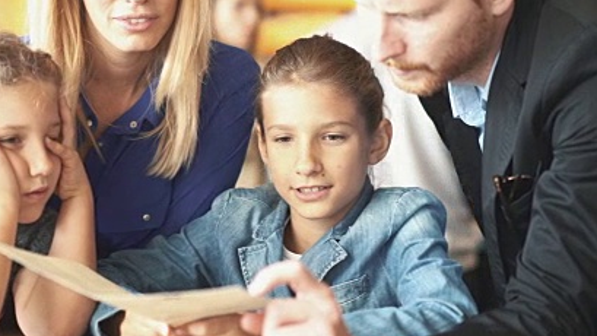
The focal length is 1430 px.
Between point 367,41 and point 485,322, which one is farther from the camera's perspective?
point 367,41

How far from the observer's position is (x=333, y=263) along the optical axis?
2106 millimetres

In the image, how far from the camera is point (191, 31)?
239 centimetres

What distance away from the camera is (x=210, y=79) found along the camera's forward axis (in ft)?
8.17

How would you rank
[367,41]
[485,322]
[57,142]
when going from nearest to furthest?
1. [485,322]
2. [57,142]
3. [367,41]

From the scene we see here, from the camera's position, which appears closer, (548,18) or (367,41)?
(548,18)

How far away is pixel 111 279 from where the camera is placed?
2.19m

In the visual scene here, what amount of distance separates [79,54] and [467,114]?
67 cm

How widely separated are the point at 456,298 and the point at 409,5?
0.40 metres

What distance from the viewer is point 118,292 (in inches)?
67.8

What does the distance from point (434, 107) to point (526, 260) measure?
54 cm

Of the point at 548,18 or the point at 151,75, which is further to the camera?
the point at 151,75

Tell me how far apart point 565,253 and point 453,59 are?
0.33 meters

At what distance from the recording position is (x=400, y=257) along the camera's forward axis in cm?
209

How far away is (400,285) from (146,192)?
566 mm

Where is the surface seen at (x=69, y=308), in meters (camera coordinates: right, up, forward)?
(-0.33, -0.20, 2.07)

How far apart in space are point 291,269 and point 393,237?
19.6 inches

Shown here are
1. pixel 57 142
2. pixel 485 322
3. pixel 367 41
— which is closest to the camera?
pixel 485 322

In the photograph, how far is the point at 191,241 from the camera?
2.29m

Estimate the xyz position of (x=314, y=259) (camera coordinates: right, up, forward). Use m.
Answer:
(0.02, -0.13, 2.12)

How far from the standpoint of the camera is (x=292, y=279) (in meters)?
1.64

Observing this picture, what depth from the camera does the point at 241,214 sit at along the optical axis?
2246 millimetres

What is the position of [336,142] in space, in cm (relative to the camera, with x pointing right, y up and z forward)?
(6, 4, 217)
